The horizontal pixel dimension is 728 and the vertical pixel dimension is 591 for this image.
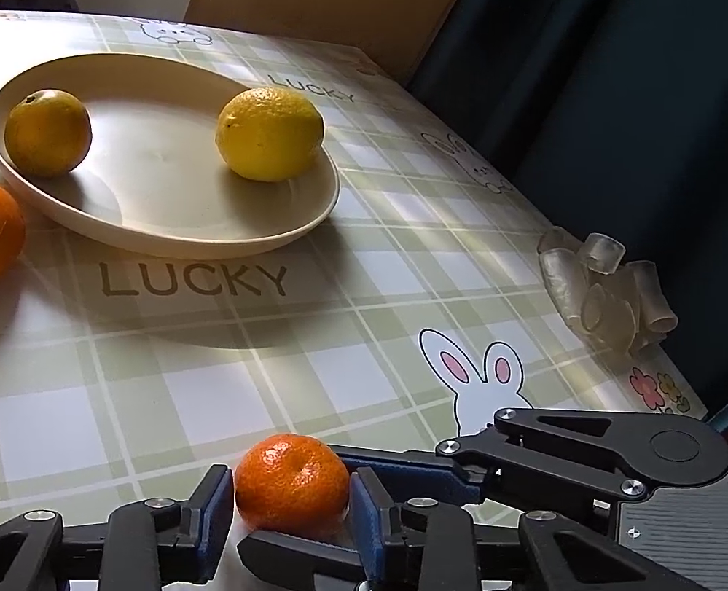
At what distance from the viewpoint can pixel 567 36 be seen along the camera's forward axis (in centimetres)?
55.2

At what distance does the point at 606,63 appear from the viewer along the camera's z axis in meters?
0.486

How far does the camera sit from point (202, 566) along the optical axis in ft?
0.304

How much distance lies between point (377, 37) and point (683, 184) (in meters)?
0.430

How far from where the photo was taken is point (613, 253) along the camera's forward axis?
1.244 feet

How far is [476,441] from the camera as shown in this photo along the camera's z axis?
0.564 ft

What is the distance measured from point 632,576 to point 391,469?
104 mm

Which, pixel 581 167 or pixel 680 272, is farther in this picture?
pixel 581 167

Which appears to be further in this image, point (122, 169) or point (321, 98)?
point (321, 98)

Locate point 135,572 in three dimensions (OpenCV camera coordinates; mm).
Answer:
(-33, 41, 68)

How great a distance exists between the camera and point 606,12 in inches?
18.76

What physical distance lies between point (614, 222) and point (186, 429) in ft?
1.548

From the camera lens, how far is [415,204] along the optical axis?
15.32 inches

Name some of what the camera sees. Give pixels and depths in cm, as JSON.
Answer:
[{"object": "glossy checked tablecloth", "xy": [153, 383], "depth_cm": 18.5}]

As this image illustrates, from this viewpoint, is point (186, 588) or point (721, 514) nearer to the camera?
point (721, 514)

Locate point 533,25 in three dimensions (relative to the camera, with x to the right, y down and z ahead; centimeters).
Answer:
(21.6, -33.1, 58.8)

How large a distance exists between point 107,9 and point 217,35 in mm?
923

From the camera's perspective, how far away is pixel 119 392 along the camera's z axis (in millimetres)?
175
